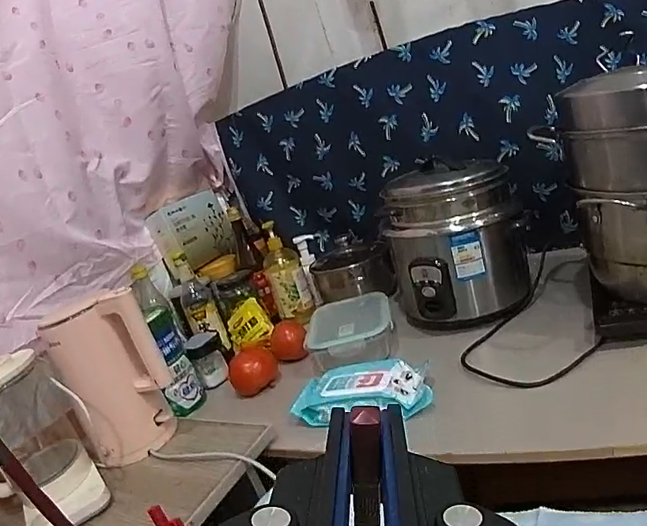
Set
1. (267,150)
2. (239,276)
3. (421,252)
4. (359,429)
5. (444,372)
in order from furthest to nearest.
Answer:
(267,150) > (239,276) > (421,252) > (444,372) > (359,429)

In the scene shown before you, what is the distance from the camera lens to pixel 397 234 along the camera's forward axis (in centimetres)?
82.2

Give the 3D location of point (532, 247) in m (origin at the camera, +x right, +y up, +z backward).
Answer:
(0.469, 0.041, -1.037)

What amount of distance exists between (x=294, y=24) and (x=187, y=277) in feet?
2.289

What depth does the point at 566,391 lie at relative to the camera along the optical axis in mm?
554

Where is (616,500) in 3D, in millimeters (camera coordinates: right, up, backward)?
(367, -296, -485)

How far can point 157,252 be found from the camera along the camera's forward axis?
1106mm

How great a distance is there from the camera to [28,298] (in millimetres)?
764

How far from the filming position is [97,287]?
902 mm

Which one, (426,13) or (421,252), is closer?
(421,252)

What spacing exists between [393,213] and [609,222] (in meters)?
0.360

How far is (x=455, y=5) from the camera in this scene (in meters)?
0.984

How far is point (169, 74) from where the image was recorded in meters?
1.040

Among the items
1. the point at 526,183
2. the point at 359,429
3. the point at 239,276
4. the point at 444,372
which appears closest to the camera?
the point at 359,429

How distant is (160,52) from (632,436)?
1.134m

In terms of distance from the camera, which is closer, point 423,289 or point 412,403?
point 412,403

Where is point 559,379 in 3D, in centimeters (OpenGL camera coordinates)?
(31.3, -15.2, -58.6)

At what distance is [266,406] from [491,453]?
0.396m

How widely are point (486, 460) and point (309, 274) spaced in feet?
2.177

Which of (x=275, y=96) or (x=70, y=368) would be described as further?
(x=275, y=96)

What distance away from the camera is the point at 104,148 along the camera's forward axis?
971mm

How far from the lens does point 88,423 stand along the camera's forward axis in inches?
25.46

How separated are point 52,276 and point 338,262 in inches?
23.54
